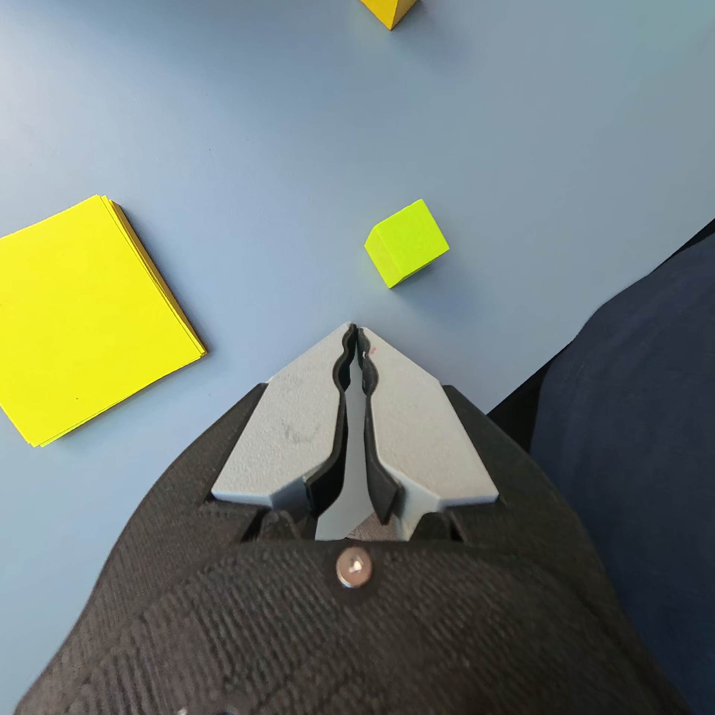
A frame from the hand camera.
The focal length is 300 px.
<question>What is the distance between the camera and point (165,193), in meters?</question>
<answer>0.14</answer>
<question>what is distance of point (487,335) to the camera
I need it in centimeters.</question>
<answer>17</answer>
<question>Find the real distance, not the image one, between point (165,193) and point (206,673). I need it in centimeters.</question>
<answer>17</answer>
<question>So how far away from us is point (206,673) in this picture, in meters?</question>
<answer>0.04</answer>
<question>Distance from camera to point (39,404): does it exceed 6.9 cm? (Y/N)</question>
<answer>Y</answer>
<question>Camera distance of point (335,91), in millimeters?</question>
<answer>150</answer>
